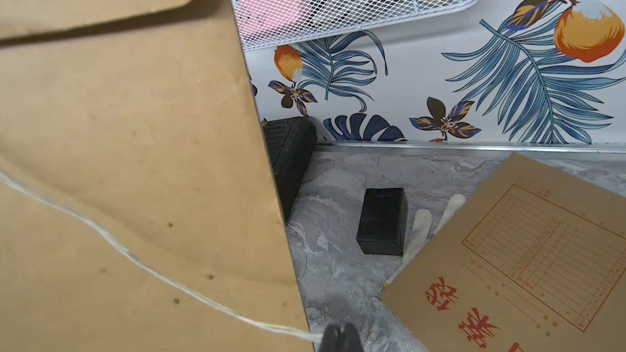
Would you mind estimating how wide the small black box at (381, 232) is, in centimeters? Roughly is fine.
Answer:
8cm
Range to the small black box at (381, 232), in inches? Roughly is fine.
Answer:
19in
